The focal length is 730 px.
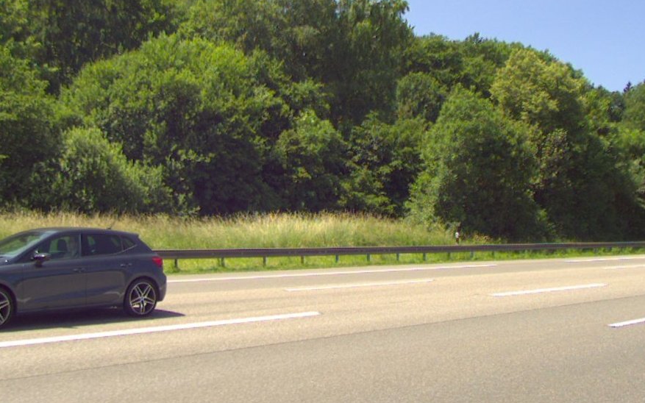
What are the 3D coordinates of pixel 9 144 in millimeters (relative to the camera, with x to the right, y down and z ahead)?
(-16521, -2940, 36896)

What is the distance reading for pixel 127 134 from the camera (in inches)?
1577

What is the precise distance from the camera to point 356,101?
62.7m

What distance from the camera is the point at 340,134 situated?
52.4 metres

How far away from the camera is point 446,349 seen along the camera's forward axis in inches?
363

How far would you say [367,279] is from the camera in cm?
2089

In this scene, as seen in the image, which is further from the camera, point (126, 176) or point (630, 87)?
point (630, 87)

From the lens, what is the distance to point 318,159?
1949 inches

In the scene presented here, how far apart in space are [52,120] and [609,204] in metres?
39.9

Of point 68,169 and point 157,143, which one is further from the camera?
point 157,143

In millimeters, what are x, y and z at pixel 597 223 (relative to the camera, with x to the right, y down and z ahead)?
(19831, 1564, 56610)

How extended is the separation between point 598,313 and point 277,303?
5.73 metres

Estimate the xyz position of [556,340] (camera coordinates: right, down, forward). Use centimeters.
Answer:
(310, 181, 1027)

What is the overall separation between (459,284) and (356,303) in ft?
20.2

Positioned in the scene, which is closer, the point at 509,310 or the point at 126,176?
the point at 509,310

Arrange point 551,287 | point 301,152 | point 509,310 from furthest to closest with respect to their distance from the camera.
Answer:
point 301,152 > point 551,287 > point 509,310

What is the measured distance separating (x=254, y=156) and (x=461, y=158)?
1339 centimetres

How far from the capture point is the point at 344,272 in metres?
24.5

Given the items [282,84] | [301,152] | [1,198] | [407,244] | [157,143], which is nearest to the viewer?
[1,198]

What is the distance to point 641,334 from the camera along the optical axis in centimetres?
1127

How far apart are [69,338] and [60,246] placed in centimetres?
220

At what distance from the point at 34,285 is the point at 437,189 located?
36.7m

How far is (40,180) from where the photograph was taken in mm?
33312
